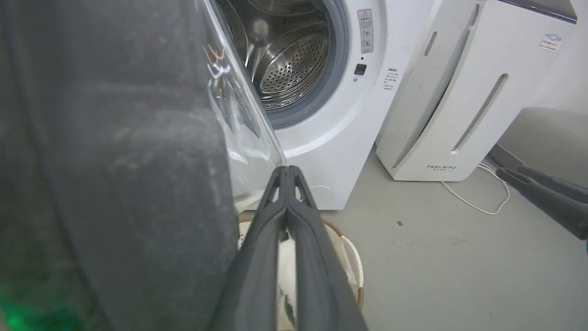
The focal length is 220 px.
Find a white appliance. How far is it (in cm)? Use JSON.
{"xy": [459, 92], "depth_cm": 69.9}
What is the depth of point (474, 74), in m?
0.66
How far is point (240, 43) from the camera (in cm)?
74.2
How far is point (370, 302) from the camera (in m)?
0.56
